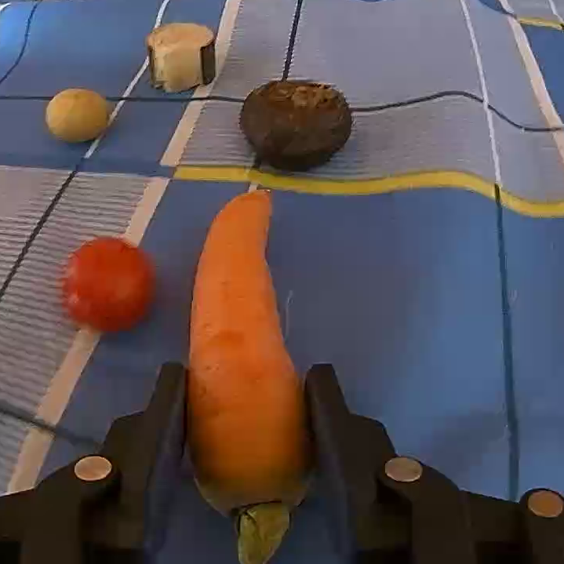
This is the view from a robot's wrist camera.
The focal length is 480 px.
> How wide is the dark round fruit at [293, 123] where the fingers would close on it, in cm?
Best guess: 4.1 centimetres.
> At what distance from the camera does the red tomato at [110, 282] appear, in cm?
Its depth is about 13.8 centimetres.
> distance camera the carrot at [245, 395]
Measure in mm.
104 millimetres or so.
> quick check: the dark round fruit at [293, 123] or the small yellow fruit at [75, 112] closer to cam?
the dark round fruit
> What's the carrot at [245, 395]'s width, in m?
About 0.026 metres across.
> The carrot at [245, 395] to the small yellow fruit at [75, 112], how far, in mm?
The distance is about 151 millimetres.
